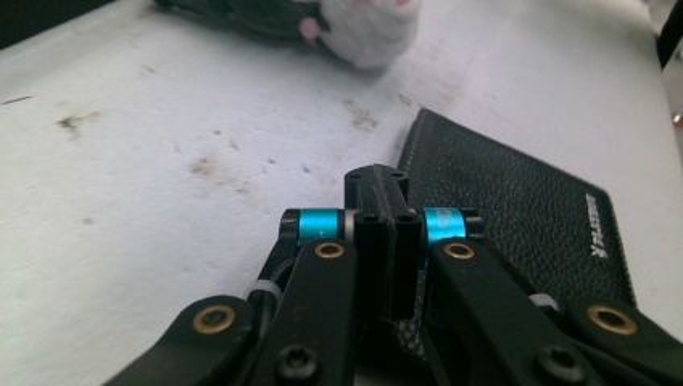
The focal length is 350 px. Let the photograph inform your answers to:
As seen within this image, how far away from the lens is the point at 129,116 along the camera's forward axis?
0.448 ft

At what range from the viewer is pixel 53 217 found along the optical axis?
0.11 meters

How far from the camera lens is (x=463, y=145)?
6.10 inches

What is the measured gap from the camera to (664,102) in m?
0.26

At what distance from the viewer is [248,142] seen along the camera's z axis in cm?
14.3

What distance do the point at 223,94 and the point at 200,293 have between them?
9.0 centimetres

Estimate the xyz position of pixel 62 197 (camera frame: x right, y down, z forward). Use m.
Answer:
(-0.091, 0.001, 0.112)

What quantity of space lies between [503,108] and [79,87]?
0.685 ft

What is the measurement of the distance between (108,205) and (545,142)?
208mm

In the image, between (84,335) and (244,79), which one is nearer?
(84,335)

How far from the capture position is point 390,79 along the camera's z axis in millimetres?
191

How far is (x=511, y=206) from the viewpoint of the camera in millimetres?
134

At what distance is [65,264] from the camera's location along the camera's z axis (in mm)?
102

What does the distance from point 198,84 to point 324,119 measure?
58 millimetres

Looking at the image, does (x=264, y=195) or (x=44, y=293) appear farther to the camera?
(x=264, y=195)

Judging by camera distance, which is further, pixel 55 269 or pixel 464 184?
pixel 464 184

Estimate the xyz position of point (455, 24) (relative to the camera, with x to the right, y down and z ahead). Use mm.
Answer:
(81, -120, 248)
